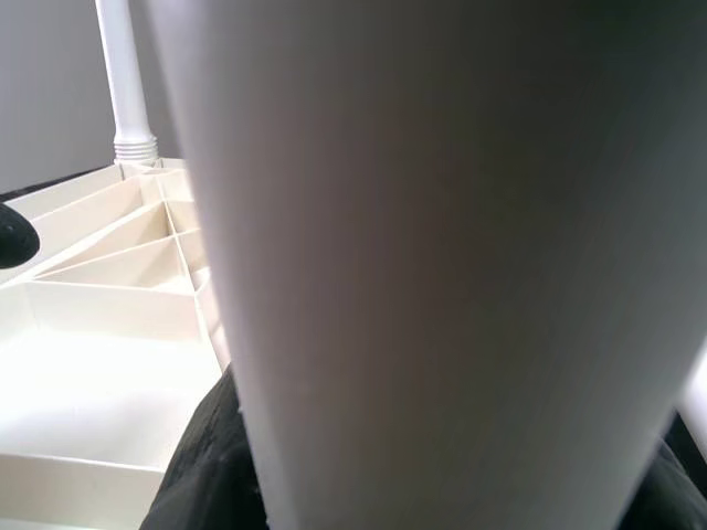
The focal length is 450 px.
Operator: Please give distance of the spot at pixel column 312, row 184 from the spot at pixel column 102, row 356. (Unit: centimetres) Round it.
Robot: approx 21 cm
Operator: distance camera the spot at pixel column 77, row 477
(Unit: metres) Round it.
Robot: About 0.13 m.
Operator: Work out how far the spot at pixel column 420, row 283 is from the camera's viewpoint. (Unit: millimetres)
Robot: Its depth is about 47 mm.
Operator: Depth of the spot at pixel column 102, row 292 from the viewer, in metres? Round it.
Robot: It's about 0.24 m away.
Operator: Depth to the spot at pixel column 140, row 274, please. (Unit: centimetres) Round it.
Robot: Looks like 28 cm.
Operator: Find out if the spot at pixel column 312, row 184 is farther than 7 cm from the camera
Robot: No.
